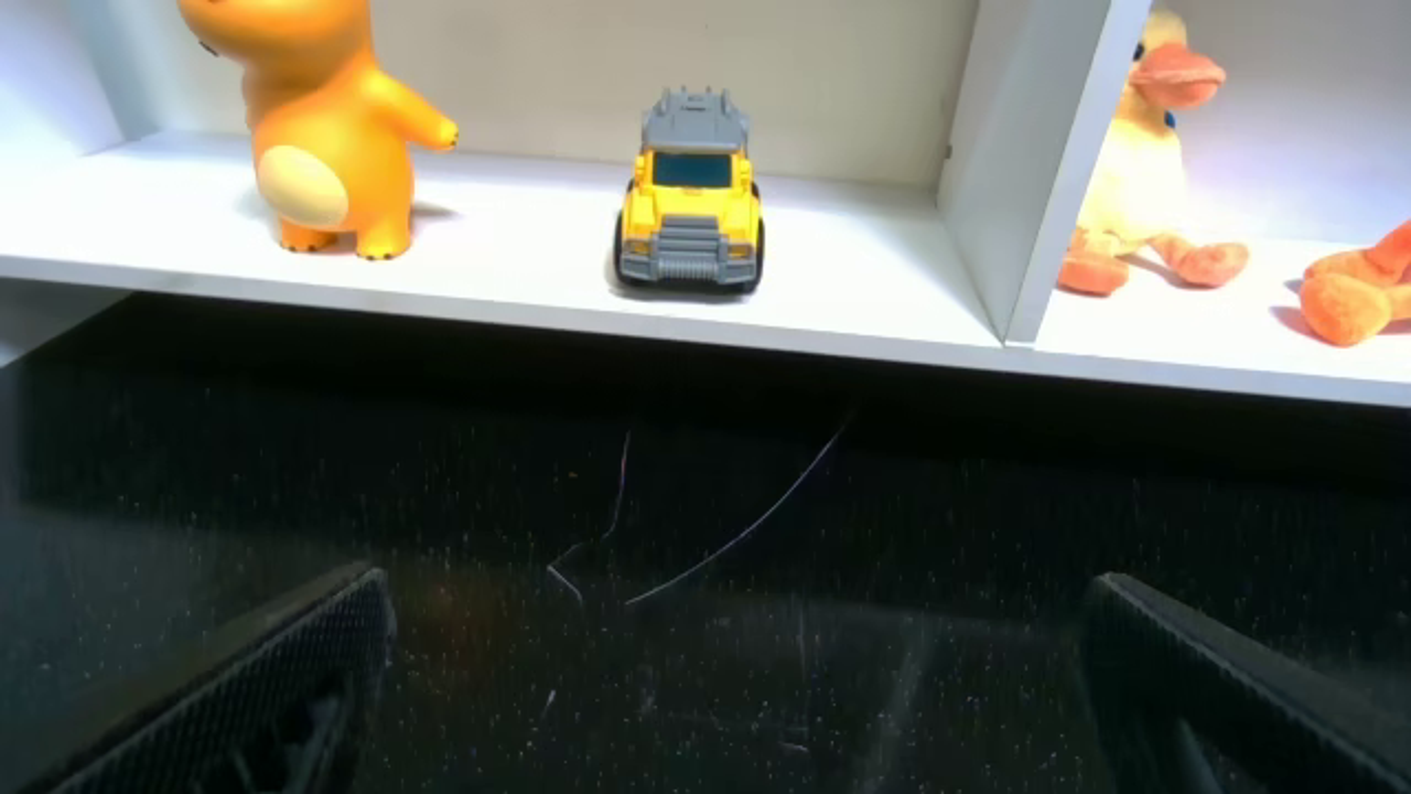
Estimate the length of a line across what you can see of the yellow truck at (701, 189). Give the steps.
Real span ≈ 5.5 cm
Edges: (628, 183), (760, 195)
Span in the image = sqrt((760 - 628)^2 + (195 - 183)^2) = 133 px
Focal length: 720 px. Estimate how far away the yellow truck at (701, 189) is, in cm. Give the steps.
Distance = focal length * real span / span in the image = 720 * 5.5 / 133 = 29.8 cm
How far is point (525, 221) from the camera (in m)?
0.378
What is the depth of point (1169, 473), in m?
0.370
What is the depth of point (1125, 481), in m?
0.364
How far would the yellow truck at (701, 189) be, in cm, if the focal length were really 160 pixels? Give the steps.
Distance = focal length * real span / span in the image = 160 * 5.5 / 133 = 6.6 cm
